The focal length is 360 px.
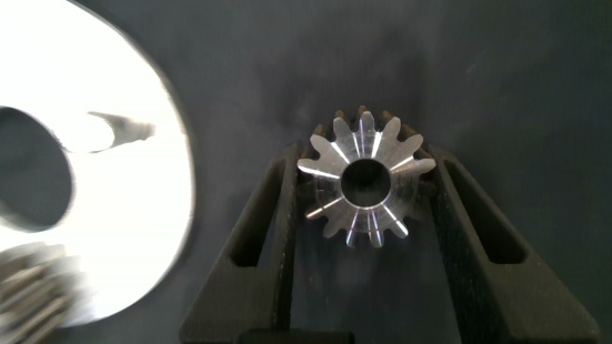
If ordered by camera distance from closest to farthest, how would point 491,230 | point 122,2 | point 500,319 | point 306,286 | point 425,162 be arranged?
point 500,319, point 491,230, point 425,162, point 122,2, point 306,286

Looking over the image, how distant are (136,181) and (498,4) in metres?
0.145

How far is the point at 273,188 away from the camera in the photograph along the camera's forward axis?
0.101 metres

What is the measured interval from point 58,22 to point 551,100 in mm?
175

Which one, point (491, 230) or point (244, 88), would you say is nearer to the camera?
point (491, 230)

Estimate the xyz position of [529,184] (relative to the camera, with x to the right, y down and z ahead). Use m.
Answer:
(0.085, 0.005, 0.131)

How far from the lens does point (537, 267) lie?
71 mm

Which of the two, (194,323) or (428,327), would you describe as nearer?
(194,323)

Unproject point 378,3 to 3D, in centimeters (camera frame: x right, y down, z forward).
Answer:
(2.5, -5.8, 12.3)

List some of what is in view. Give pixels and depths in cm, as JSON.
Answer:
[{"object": "disc", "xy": [134, 228], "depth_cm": 14.6}]

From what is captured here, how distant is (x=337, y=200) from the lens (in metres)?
0.111

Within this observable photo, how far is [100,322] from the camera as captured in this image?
16.6 cm

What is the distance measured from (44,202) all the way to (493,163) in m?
0.180

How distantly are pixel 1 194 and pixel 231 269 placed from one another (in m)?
0.135

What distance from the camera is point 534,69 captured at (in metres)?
0.122

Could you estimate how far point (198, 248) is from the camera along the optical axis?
0.500 feet

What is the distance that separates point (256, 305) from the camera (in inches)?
2.69

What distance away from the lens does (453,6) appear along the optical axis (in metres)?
0.120
